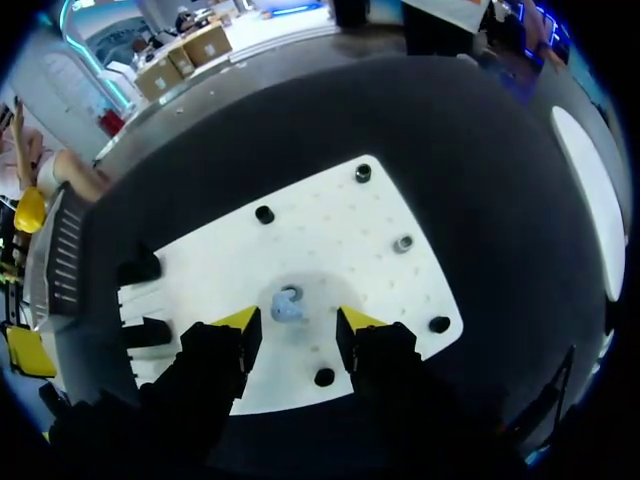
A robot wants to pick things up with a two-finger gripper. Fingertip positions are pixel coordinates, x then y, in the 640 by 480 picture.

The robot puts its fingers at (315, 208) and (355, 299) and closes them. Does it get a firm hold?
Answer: No

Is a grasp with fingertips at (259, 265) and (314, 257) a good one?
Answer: No

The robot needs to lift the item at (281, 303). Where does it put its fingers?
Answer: [[265, 309], [322, 300]]

